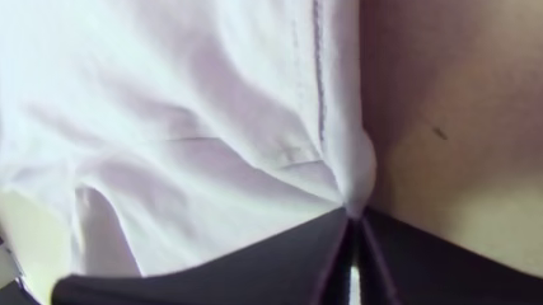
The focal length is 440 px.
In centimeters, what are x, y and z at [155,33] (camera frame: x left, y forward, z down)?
(3.9, 13.7, -3.8)

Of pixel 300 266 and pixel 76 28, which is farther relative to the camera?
pixel 76 28

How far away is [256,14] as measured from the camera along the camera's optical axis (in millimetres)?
111

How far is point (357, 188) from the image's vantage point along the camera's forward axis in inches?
4.31

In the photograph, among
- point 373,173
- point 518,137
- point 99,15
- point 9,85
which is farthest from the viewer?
point 9,85

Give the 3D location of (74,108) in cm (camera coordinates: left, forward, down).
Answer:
(9.7, 19.7, -1.9)

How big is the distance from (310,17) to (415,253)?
59 mm

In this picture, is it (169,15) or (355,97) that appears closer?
(355,97)

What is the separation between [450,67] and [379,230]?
0.137 ft

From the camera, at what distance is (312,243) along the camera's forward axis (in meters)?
0.078

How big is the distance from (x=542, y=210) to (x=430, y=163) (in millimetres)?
32

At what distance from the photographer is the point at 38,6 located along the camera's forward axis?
190 millimetres

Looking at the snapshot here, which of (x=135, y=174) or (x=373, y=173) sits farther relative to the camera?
(x=135, y=174)

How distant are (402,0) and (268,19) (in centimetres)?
3.5

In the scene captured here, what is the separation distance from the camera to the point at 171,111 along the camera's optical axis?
0.493 feet

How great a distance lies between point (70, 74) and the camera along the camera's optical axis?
0.188 m

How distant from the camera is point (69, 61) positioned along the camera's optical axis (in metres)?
0.185

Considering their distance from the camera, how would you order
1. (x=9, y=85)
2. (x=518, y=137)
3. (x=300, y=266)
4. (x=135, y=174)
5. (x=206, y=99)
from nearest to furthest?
(x=300, y=266) → (x=518, y=137) → (x=206, y=99) → (x=135, y=174) → (x=9, y=85)

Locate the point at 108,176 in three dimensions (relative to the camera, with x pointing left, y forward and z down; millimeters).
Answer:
(76, 194, 12)

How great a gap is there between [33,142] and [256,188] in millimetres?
188

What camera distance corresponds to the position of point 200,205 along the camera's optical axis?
160 mm

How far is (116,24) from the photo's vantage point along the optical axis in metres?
0.150
